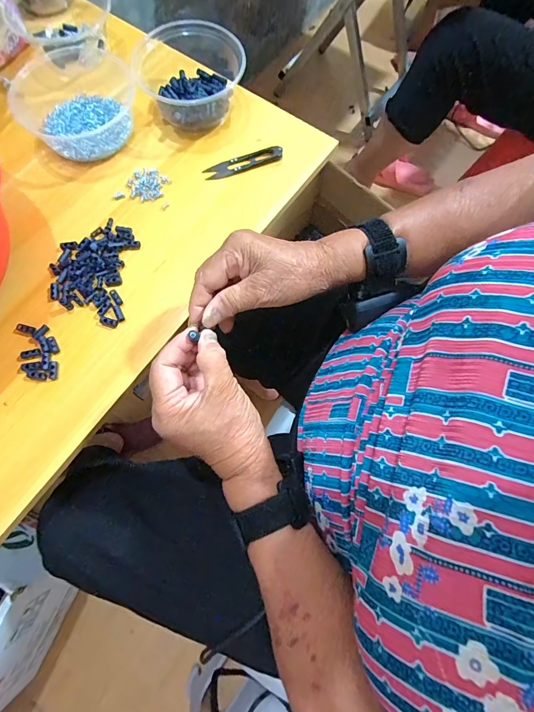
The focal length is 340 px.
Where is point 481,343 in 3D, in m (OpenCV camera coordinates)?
(0.107, -0.007, 0.175)

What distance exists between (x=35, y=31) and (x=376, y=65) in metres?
1.109

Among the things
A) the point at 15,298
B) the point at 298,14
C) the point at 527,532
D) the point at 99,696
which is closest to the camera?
the point at 527,532

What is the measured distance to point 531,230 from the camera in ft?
0.636

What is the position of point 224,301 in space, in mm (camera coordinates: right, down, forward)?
(-36, -46, 287)

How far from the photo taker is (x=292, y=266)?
0.920 feet

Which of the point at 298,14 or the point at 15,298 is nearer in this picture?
the point at 15,298

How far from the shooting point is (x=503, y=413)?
6.33 inches

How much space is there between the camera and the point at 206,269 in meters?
0.285

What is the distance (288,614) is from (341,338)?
9.06 inches

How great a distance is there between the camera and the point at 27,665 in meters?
0.642

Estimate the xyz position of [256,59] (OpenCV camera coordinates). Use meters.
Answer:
(-0.036, -0.947, 1.054)

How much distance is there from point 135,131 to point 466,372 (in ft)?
1.598

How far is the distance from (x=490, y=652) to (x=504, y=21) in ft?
2.910

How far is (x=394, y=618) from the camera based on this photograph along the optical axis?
0.167m

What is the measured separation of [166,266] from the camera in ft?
1.300

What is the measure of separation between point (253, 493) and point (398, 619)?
119mm

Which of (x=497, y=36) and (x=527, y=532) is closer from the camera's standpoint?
(x=527, y=532)

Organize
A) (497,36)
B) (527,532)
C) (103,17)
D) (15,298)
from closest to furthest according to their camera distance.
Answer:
(527,532)
(15,298)
(103,17)
(497,36)

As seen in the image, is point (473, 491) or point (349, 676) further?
point (349, 676)

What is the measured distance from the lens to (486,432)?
0.529 feet

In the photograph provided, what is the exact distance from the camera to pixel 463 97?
0.714 metres

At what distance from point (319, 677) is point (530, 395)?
0.665 ft
